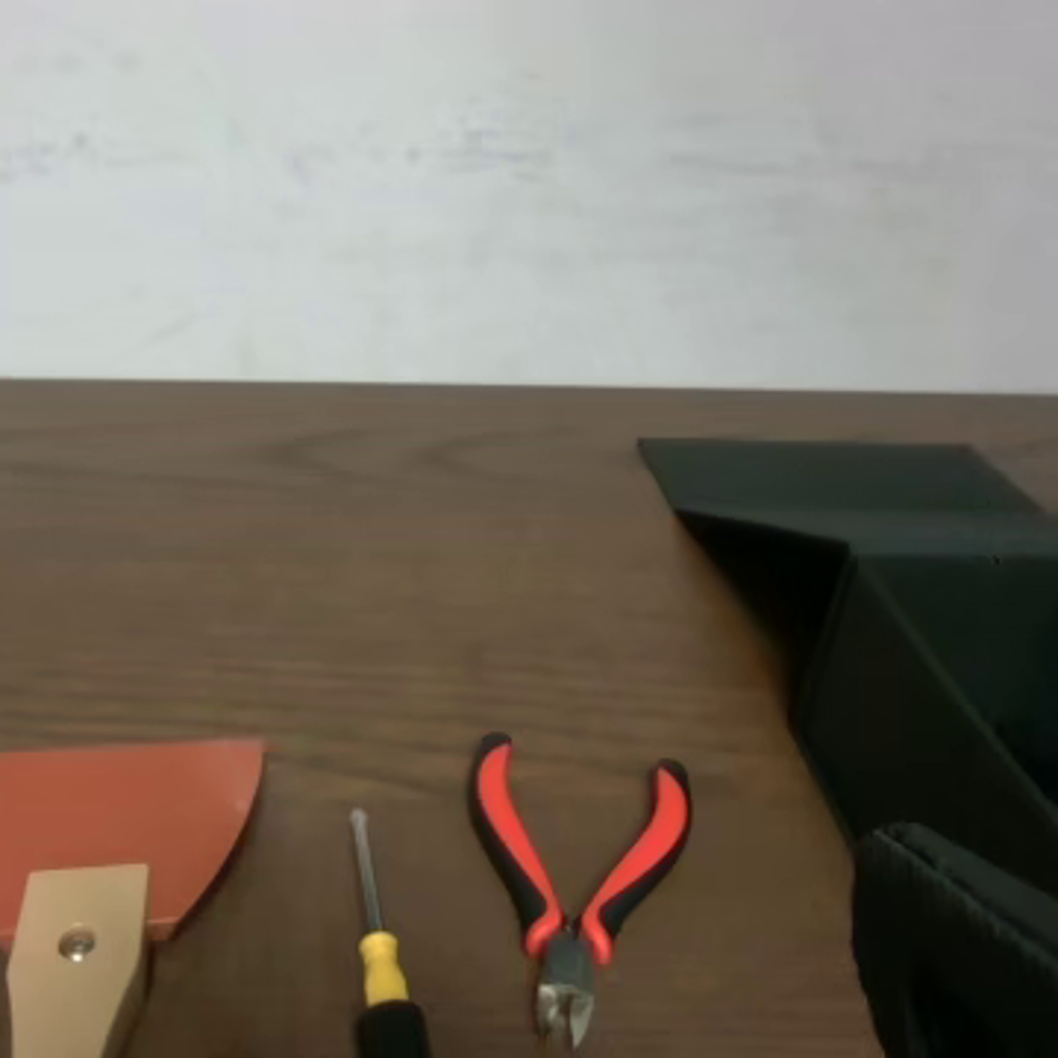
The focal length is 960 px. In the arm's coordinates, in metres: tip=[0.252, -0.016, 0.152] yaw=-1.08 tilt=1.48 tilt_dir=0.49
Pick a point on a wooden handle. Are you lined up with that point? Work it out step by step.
Wooden handle: at (77, 950)
Where the gripper would land, going straight down: below the picture
Offset right in the picture ≈ -0.081 m
Offset up in the picture ≈ 0.097 m
Picture right, in the arm's axes = (cos(yaw), sin(yaw)) = (cos(-1.08), sin(-1.08)) = (0.471, -0.882)
Picture up, in the arm's axes = (-sin(yaw), cos(yaw)) = (0.882, 0.471)
Move = offset right × picture right + offset up × picture up = -0.081 × (0.471, -0.882) + 0.097 × (0.882, 0.471) = (0.047, 0.117) m
Goal = tip + move = (0.252, -0.016) + (0.047, 0.117) = (0.299, 0.101) m
Length of the move = √(0.047² + 0.117²) = 0.126 m
Lined up (within 0.02 m)? 0.126 ≥ 0.02, so no
